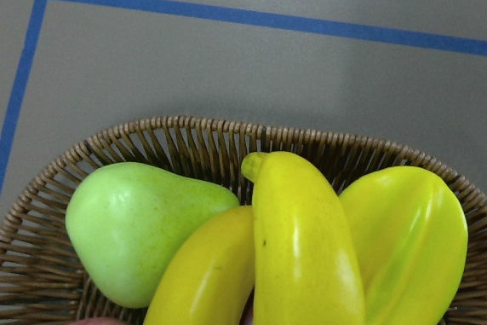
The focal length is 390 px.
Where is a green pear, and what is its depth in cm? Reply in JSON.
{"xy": [137, 223], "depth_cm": 19.2}
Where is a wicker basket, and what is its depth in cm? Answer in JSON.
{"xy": [197, 132], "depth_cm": 22.5}
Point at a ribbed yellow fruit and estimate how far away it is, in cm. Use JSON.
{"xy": [409, 248], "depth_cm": 16.1}
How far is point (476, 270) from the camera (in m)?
0.227
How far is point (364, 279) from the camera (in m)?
0.161
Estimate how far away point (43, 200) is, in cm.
24.0
